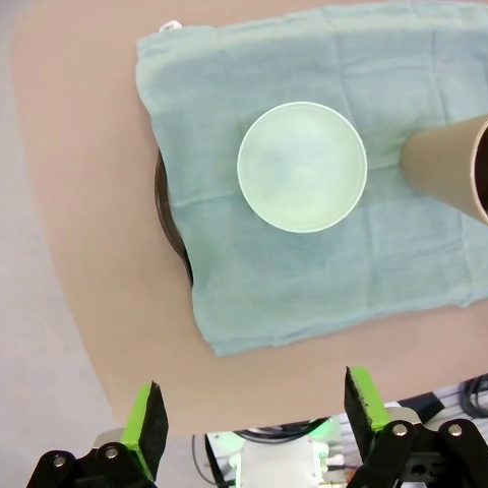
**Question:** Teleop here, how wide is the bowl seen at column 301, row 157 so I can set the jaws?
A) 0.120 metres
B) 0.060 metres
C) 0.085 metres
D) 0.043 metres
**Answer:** A

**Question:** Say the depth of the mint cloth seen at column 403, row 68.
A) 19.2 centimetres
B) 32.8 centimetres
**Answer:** B

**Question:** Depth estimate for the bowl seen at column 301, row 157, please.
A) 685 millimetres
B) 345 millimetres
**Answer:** B

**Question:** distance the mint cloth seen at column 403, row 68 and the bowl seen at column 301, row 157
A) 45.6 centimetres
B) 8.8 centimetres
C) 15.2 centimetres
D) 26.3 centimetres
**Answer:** C

